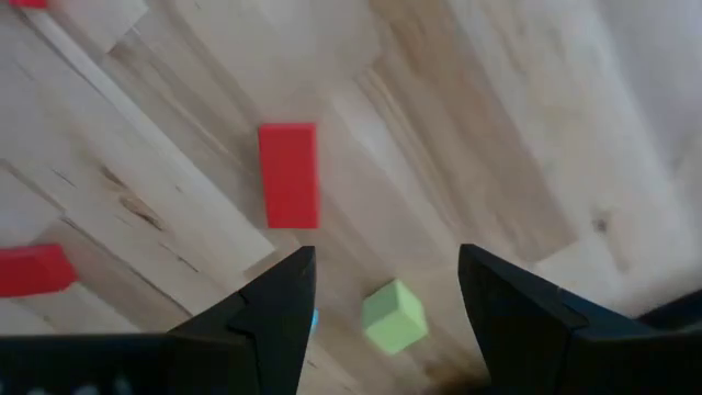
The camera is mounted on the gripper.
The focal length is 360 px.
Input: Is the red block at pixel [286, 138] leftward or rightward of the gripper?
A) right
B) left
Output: B
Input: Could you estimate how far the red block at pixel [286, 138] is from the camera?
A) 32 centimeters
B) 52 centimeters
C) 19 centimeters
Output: C
